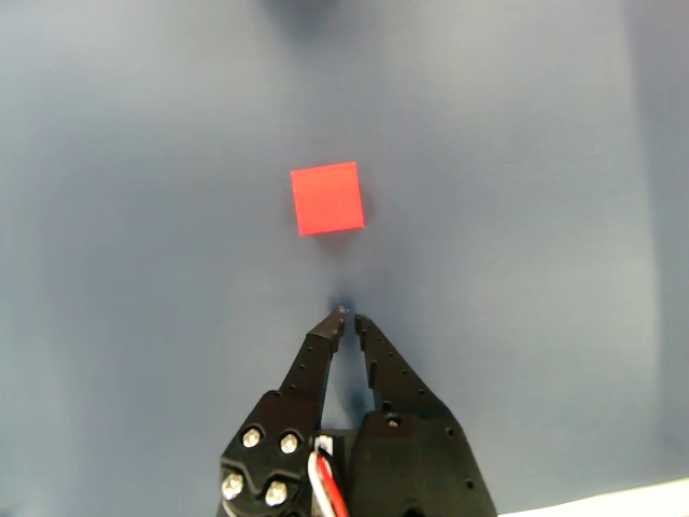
(1) Tell me how far into the scene the surface at column 602, row 112 sits, measured from the camera.
Solution: around 139 millimeters
(2) How far would I have to move to get from the surface at column 638, row 148 to the surface at column 353, row 313 in a straight line?
Solution: around 179 millimeters
(3) More than 80 millimeters between the camera and the surface at column 630, row 147?
Solution: yes
